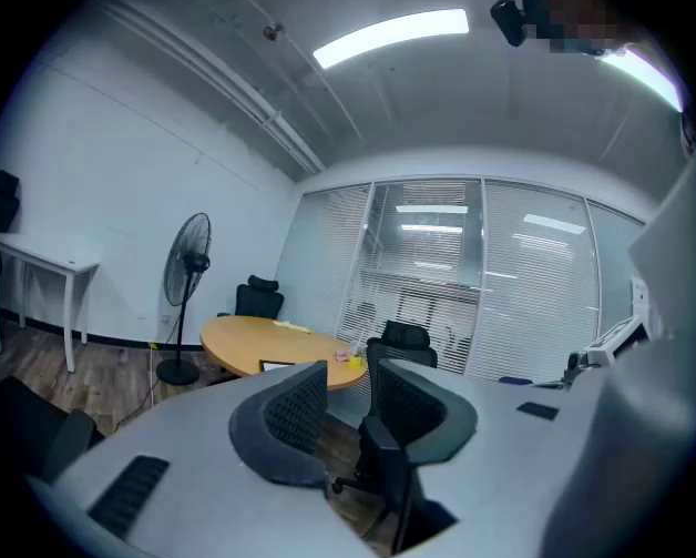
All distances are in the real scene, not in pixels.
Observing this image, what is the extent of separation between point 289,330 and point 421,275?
113.1 cm

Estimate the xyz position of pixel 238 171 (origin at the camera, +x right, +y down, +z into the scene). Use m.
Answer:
(-1.337, -1.311, 1.625)

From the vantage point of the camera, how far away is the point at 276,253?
220.2 cm

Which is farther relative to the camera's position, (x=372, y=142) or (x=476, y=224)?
(x=372, y=142)

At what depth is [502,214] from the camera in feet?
3.368

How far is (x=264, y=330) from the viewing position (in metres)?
1.020

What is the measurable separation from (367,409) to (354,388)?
8.27 inches

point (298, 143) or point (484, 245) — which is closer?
point (484, 245)

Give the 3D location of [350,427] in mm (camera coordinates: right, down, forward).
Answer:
(19, 1276, 1158)

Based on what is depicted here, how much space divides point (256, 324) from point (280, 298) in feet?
2.474

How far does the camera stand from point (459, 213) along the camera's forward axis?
122.0 centimetres

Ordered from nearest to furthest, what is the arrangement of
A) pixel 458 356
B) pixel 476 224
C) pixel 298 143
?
1. pixel 458 356
2. pixel 476 224
3. pixel 298 143

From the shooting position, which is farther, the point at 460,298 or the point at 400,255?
the point at 400,255

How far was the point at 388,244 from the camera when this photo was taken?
58.30 inches

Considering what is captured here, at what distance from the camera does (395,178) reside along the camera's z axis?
5.102ft

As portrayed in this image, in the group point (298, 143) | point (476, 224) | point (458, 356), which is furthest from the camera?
point (298, 143)

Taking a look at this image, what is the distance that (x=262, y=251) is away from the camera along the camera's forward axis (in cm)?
203.2

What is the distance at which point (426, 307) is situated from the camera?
1.210 m

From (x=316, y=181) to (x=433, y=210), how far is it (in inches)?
65.74

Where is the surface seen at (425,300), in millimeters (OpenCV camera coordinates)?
(601, 165, 1230)

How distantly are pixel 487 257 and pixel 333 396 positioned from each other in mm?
1728

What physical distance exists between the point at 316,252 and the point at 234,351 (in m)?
1.392

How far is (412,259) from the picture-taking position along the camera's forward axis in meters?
1.347
